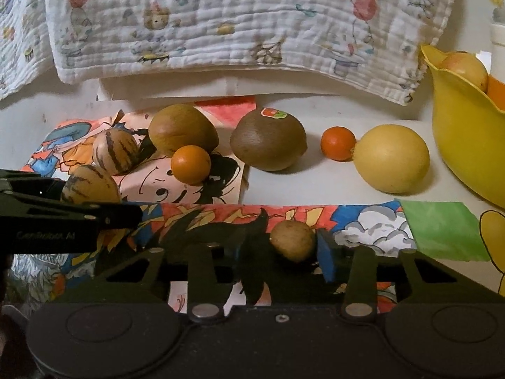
Prompt: Which direction, right or left, gets the yellow fruit at (391, 156) over to the green-brown fruit at (177, 126)?
Response: Left.

Prompt: To place the yellow fruit at (391, 156) at the kiwi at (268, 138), which direction across the image would it travel, left or right?
Response: Left.

Prompt: If the green-brown fruit at (177, 126) were picked up and set down at the small orange at (338, 140), which way would it have moved across the image: left or right?
Response: Right.

Prompt: is the kiwi less than 10 cm across
Answer yes or no.
Response: Yes.

